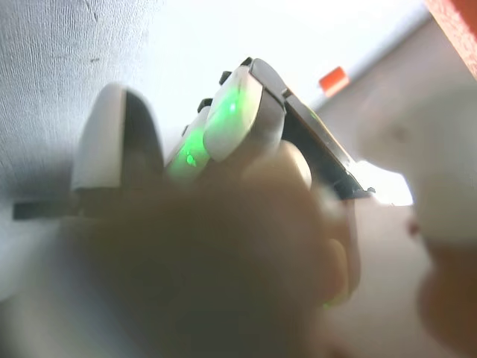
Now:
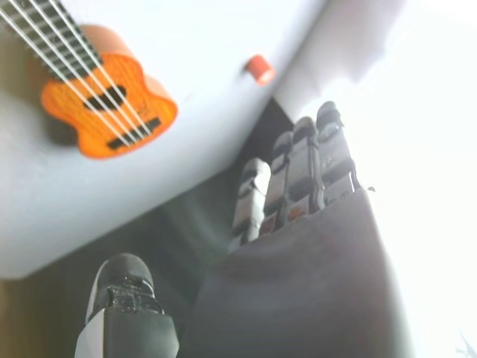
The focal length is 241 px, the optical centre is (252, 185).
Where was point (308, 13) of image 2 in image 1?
[317, 104]
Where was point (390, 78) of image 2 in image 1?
[374, 167]
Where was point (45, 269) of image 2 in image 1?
out of view
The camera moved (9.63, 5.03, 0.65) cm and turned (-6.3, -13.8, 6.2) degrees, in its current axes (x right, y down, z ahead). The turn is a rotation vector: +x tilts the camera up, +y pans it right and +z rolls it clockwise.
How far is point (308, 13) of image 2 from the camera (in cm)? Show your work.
In image 1: (317, 104)
Lens distortion: small
Without the rotation = (317, 104) rotated by (6.3, 13.8, -6.2) degrees = (378, 52)
Parallax in x = 378 - 308 = 70 px
Pixels from centre = 378 - 252 = 126 px
Depth = (focal length * move right - pixels from centre * move ahead) / parallax = (241 * 9.63 - 126 * 0.65) / 70 = (2320.83 - 81.9) / 70 = 2238.93 / 70 = 32.0 cm
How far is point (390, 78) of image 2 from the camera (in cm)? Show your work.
In image 1: (374, 167)
Lens distortion: small
Without the rotation = (374, 167) rotated by (6.3, 13.8, -6.2) degrees = (457, 115)
Parallax in x = 457 - 390 = 67 px
Pixels from centre = 457 - 252 = 205 px
Depth = (focal length * move right - pixels from centre * move ahead) / parallax = (241 * 9.63 - 205 * 0.65) / 67 = (2320.83 - 133.25) / 67 = 2187.58 / 67 = 32.7 cm
